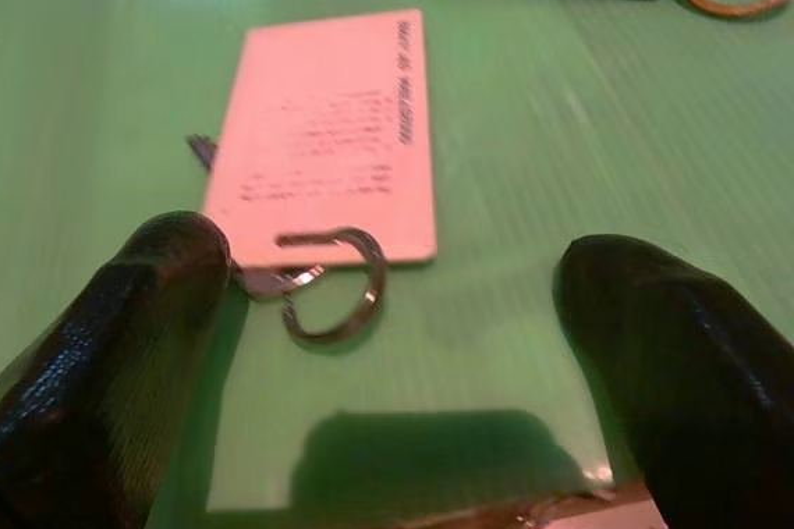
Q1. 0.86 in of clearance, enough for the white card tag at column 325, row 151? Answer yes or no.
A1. No

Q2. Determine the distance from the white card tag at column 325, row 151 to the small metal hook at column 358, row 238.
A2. ~1.1 in

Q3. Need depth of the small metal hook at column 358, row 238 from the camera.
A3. ~4.6 in

